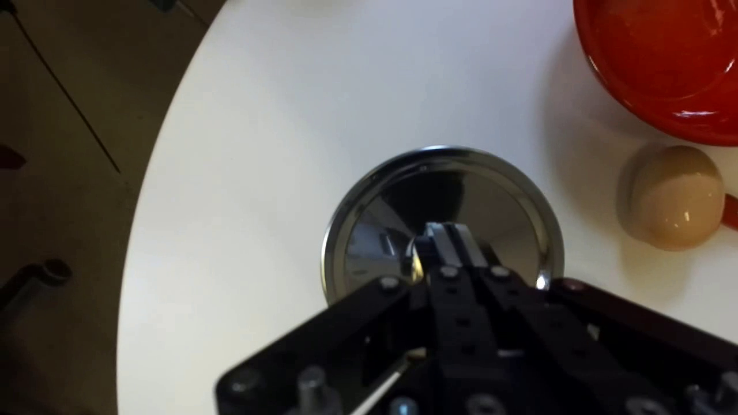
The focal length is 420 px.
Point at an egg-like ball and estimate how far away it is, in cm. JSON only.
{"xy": [678, 199], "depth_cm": 23.1}
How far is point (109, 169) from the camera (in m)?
1.137
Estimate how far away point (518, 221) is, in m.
0.187
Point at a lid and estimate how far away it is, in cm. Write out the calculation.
Pixel: (369, 248)
Endpoints: (327, 229), (553, 213)
Apparent size = √((553 − 327)² + (229 − 213)²) = 227 px
True size ≈ 9.9 cm
Distance from the camera = focal length × true size / apparent size = 420 × 9.9 / 227 = 18.3 cm
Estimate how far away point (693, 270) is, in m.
0.273
